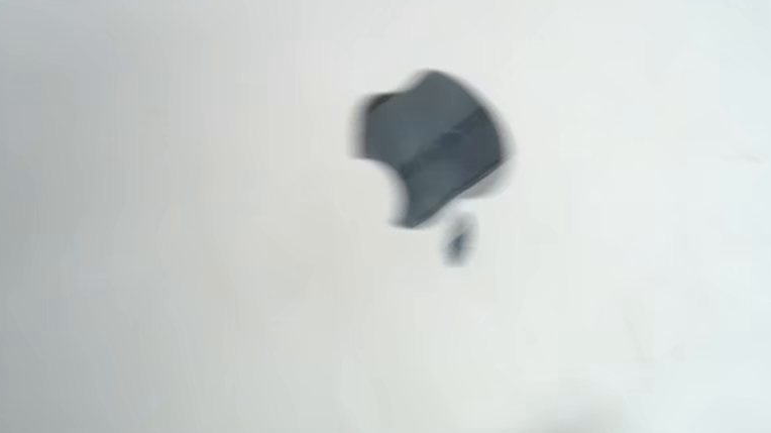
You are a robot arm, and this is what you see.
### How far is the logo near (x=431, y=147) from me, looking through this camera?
0.151m.

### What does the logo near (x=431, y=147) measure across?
0.026m.

